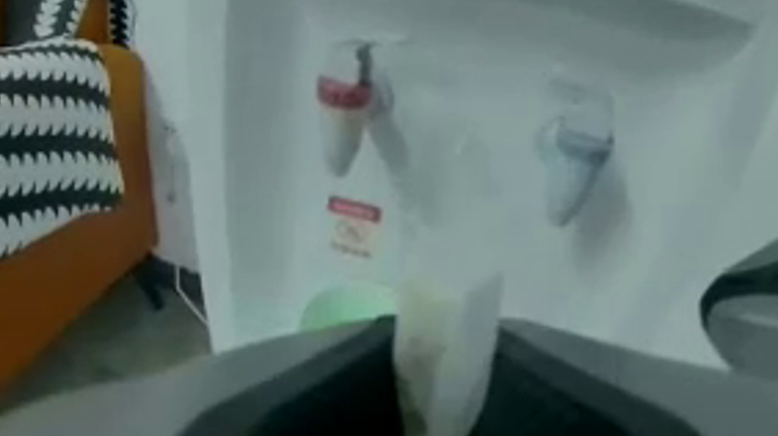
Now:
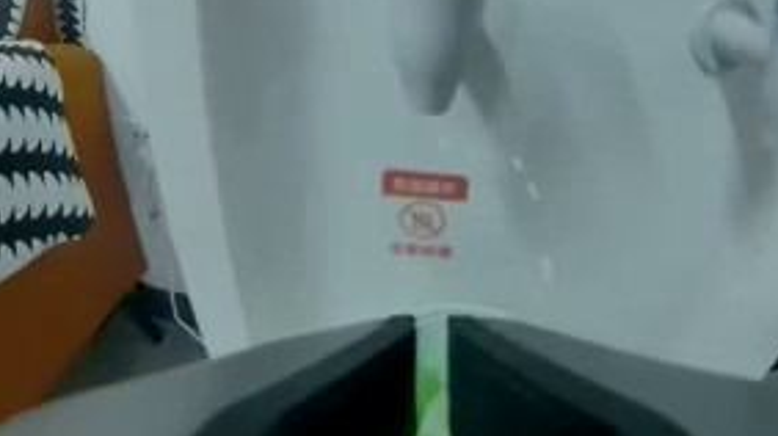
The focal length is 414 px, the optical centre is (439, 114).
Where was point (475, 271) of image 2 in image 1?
[385, 268]
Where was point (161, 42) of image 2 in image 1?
[202, 112]
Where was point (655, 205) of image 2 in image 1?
[510, 246]
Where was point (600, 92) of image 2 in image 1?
[467, 168]
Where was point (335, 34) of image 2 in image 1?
[305, 113]
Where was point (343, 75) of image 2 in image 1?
[308, 138]
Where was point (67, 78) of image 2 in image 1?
[114, 77]
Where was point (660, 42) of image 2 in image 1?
[509, 141]
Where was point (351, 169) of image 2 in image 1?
[310, 194]
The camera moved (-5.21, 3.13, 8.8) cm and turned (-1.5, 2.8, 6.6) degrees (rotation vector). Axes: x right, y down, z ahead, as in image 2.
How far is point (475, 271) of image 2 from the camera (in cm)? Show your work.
Match in image 1: (385, 268)
Lens distortion: small
With the camera's turn undone = (385, 268) rotated by (1.5, -2.8, -6.6) degrees = (382, 263)
Parallax in x = 382 − 475 = -93 px
Pixels from centre = 382 − 439 = -57 px
Depth = (focal length × move right − pixels from centre × move ahead) ÷ parallax = (414 × (-5.21) − (-57) × 8.8) ÷ (-93) = (-2156.94 − (-501.6)) ÷ (-93) = -1655.34 ÷ (-93) = 17.8 cm
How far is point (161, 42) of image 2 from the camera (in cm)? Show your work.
Match in image 1: (202, 112)
Lens distortion: too large to triangulate
Depth ≈ 11.5 cm
